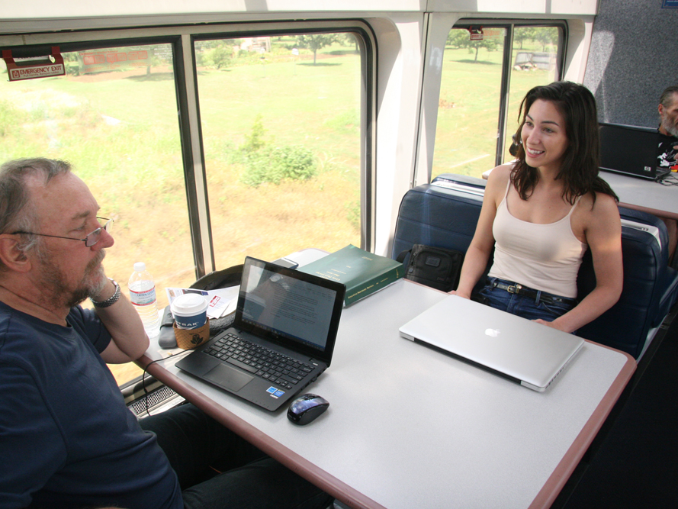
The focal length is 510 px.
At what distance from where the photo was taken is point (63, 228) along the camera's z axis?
3.72 feet

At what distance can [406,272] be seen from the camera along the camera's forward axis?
90.0 inches

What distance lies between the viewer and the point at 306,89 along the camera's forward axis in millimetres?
2937

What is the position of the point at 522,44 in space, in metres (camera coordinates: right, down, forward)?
(1.49, -1.71, 4.19)

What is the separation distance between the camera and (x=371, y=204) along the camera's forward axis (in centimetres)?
315

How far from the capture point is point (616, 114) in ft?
15.2

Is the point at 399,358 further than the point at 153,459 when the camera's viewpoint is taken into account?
Yes

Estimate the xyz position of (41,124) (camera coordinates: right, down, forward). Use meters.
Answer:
(-1.01, -0.44, 1.74)

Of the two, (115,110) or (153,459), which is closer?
(153,459)

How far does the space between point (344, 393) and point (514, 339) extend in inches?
20.8

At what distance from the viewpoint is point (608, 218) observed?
67.3 inches

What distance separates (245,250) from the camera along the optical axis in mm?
2784

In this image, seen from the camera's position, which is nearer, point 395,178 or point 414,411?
point 414,411

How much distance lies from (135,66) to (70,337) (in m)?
1.12

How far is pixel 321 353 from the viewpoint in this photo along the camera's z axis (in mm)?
1407

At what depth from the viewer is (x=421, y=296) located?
181cm

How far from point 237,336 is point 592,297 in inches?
47.3

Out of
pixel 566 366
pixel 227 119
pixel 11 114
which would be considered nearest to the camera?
pixel 566 366

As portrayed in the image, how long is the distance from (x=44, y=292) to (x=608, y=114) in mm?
4951

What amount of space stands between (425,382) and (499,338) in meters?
0.29

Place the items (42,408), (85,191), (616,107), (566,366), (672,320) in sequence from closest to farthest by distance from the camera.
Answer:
(42,408), (85,191), (566,366), (672,320), (616,107)

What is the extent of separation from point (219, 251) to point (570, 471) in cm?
177

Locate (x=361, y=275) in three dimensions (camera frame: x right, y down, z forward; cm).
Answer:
(8, 7, 180)
